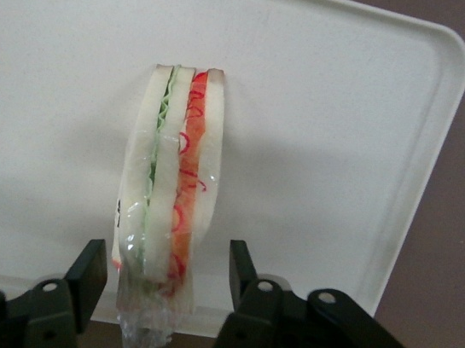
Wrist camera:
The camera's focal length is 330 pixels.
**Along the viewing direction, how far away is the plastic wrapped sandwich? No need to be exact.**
~15 centimetres

